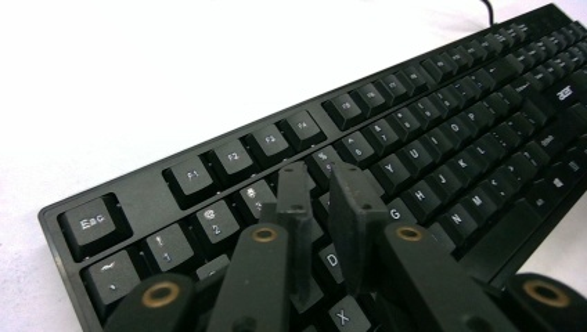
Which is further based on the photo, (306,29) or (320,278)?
(306,29)

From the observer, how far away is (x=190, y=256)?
4.15 inches

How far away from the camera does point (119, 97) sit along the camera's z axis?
15.1cm

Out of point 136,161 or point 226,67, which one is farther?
point 226,67

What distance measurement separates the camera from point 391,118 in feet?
0.526

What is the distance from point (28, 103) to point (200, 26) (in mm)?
101

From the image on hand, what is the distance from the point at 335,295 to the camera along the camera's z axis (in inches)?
4.50

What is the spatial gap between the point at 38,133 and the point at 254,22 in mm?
139

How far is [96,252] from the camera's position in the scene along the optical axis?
103 millimetres

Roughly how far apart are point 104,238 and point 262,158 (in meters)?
0.065

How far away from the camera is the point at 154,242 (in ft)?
0.344

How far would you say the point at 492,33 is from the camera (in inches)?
8.94

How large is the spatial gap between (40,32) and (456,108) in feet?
0.775

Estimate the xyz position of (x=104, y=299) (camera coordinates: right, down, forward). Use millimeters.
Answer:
(-59, 42, 94)

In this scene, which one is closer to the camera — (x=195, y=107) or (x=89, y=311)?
(x=89, y=311)

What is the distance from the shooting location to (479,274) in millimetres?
128

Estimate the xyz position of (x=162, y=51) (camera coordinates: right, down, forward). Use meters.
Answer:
(-0.075, -0.066, 0.172)

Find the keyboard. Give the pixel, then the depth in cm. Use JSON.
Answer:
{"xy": [443, 130], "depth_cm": 16.7}
